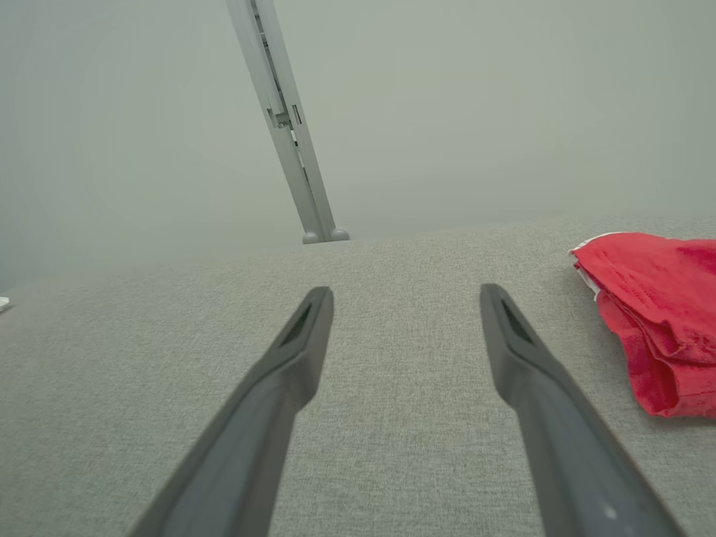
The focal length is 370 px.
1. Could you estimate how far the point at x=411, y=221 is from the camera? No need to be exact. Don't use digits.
thirty-one inches
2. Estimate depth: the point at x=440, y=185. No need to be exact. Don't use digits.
twenty-nine inches
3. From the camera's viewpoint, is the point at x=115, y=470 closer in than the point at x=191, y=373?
yes
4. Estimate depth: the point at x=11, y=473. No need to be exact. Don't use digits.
eleven inches
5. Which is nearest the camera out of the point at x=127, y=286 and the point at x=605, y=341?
the point at x=605, y=341
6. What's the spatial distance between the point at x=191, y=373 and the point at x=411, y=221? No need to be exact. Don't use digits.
twenty-three inches
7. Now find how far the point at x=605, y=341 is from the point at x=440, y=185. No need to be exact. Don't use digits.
twenty-two inches
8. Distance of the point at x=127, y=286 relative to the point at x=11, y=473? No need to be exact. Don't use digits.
ten inches
